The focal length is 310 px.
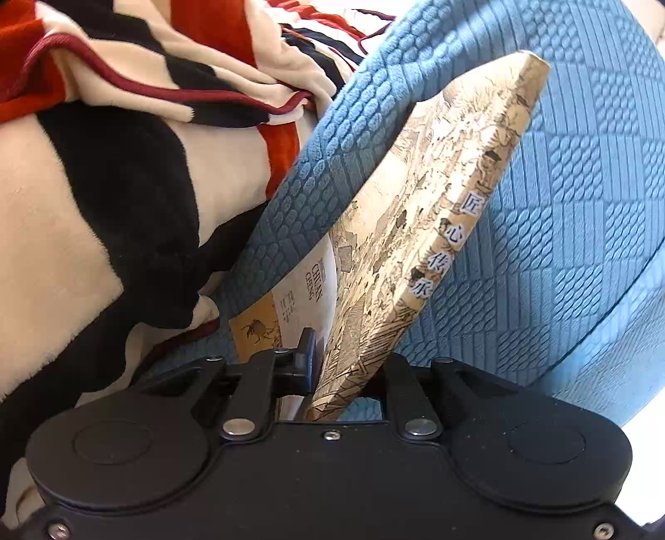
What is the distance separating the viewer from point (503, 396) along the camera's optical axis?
72mm

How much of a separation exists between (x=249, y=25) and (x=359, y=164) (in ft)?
0.737

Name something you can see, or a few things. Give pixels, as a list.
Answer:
- beige book [415, 232]

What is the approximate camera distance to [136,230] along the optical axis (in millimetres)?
140

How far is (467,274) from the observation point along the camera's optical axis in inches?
11.71

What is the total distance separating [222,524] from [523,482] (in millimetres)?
53

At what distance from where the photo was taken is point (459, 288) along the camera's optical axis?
0.997 ft

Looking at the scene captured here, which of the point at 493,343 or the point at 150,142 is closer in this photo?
the point at 150,142

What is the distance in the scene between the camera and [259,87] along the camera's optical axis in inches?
10.48

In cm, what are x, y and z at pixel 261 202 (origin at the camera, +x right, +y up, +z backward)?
(-6.9, 6.6, -29.6)

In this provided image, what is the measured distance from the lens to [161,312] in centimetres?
18.1

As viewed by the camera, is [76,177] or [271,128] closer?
[76,177]

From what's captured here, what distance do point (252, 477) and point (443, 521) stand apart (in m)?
0.035

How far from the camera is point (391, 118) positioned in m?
0.226

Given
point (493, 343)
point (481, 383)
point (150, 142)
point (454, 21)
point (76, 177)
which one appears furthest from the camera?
point (493, 343)

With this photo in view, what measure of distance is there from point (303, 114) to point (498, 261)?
0.893ft

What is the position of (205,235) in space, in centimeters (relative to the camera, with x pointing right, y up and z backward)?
(-9.2, 2.5, -21.5)

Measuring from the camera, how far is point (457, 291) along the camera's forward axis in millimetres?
306
